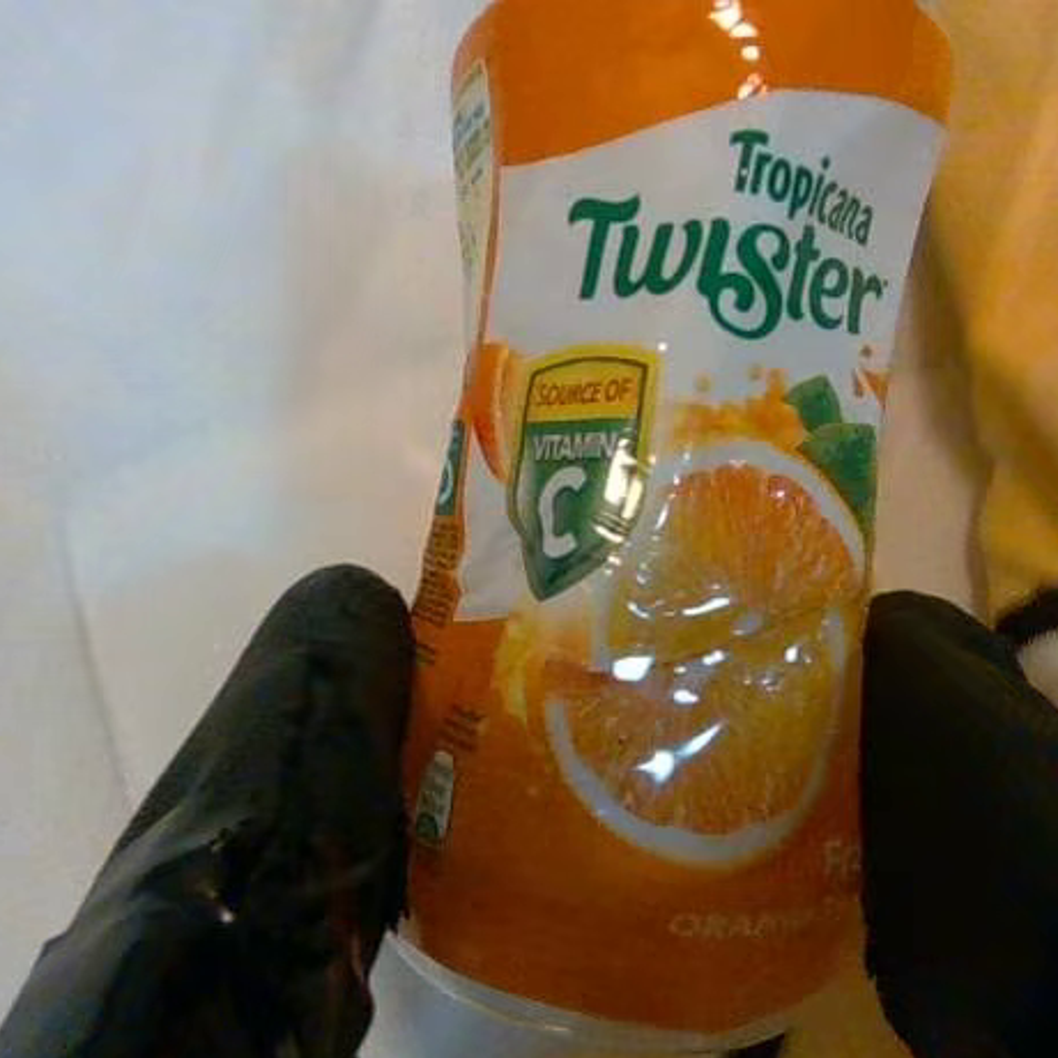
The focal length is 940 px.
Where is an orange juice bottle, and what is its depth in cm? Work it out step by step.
Pixel: (695, 178)
Edge pixels: (439, 497), (870, 529)
Apparent size = √((870 − 439)² + (529 − 497)²) = 432 px
Real size ≈ 3.9 cm
Depth = focal length × real size ÷ apparent size = 940 × 3.9 ÷ 432 = 8.5 cm
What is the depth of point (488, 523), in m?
0.081
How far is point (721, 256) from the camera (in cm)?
7.8
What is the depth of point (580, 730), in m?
0.074
